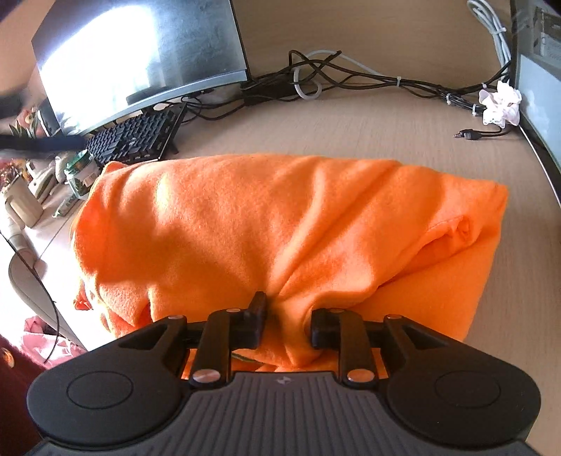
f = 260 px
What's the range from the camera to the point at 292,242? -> 4.7 inches
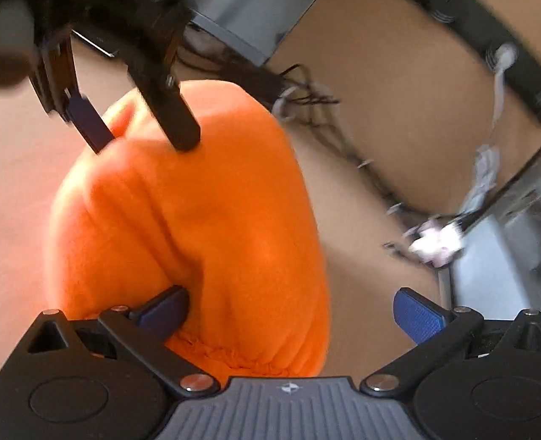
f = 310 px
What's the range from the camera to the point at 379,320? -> 11.2 inches
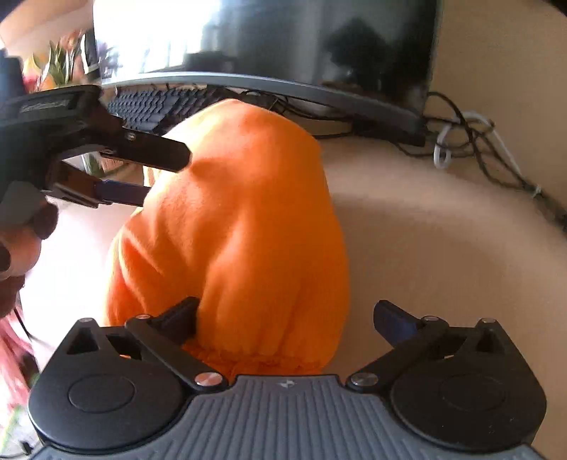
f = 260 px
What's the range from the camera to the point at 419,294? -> 7.1 inches
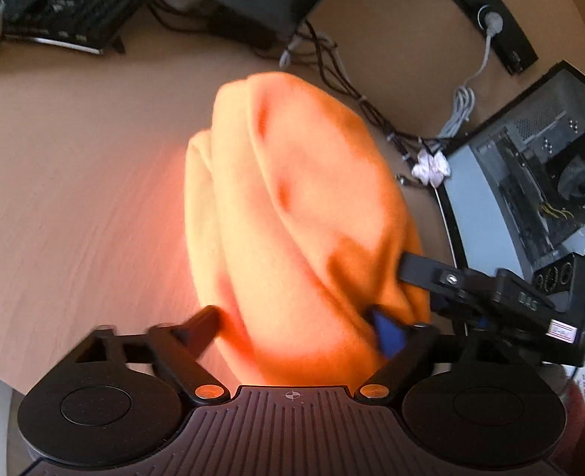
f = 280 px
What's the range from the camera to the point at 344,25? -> 13.6 inches
